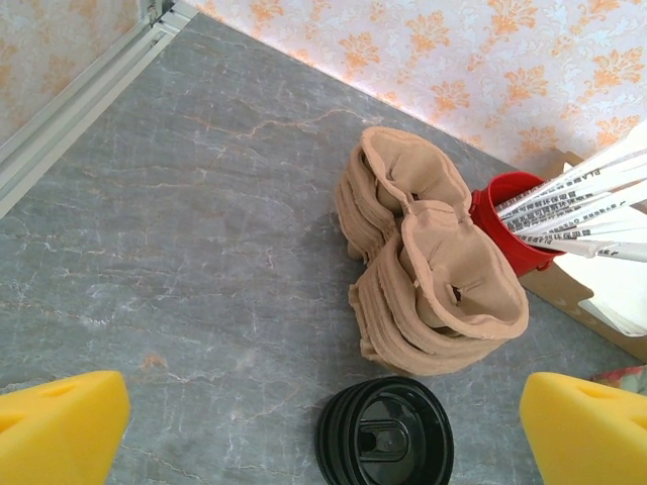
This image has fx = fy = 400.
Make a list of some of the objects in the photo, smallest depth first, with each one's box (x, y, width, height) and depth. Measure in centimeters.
white paper-wrapped straw: [597, 241, 50, 22], 30.3 cm
white paper-wrapped straw: [519, 235, 91, 23], 33.7 cm
white paper-wrapped straw: [547, 220, 100, 19], 35.9 cm
red bucket: [469, 172, 94, 104], 36.2 cm
cardboard box: [520, 153, 127, 210], 45.3 cm

